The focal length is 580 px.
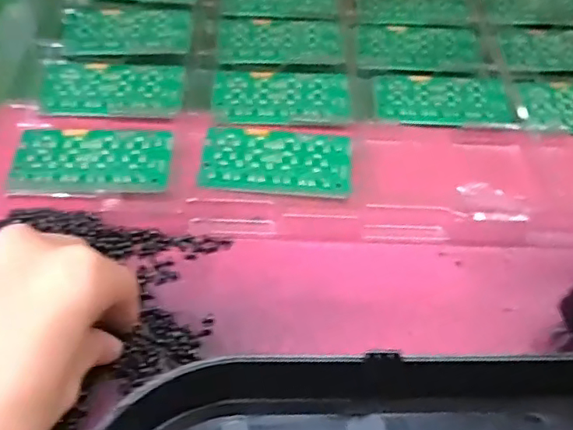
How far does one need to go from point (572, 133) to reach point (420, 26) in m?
0.149

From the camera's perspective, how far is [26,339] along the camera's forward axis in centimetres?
18.4

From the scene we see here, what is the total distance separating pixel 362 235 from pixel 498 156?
0.122 metres

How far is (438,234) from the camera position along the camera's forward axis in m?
0.344

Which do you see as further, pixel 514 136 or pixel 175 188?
pixel 514 136

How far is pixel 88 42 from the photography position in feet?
1.417

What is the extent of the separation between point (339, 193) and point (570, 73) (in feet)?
0.764

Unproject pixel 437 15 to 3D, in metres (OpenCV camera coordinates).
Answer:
(0.129, -0.170, 0.495)

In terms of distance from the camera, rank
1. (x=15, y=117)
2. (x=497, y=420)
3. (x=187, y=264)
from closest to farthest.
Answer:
1. (x=497, y=420)
2. (x=187, y=264)
3. (x=15, y=117)

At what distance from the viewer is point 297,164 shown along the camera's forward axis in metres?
0.364

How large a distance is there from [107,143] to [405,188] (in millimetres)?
186

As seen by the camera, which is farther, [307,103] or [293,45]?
[293,45]

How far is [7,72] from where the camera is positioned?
0.403 meters

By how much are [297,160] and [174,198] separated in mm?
80

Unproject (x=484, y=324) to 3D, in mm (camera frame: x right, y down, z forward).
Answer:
(105, 58, 311)

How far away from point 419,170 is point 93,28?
26.7 centimetres

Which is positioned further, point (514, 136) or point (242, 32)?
point (242, 32)

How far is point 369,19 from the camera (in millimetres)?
487

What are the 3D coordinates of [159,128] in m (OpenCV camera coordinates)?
(-0.082, -0.056, 0.376)

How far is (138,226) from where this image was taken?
33.0 centimetres

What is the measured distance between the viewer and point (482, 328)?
308mm

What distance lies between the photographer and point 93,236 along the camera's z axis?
320mm

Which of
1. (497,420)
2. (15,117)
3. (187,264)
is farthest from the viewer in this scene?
(15,117)
